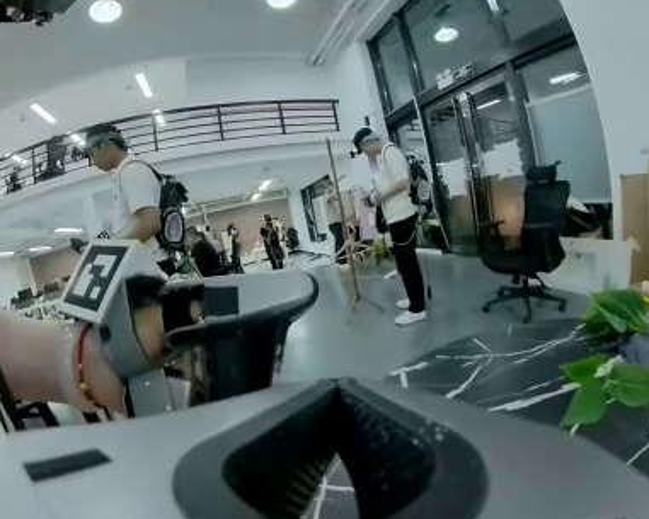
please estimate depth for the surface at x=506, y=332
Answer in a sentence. The depth is 0.46m.
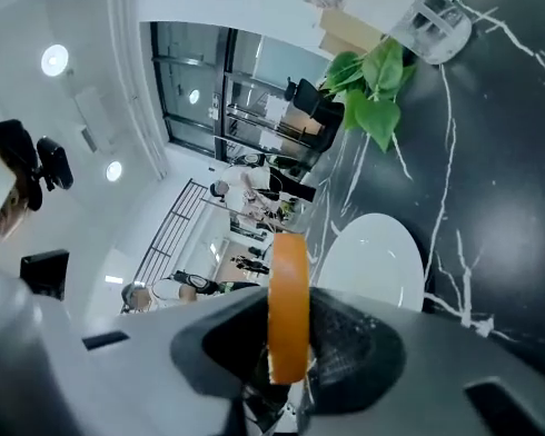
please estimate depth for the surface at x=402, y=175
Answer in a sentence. The depth is 0.14m.
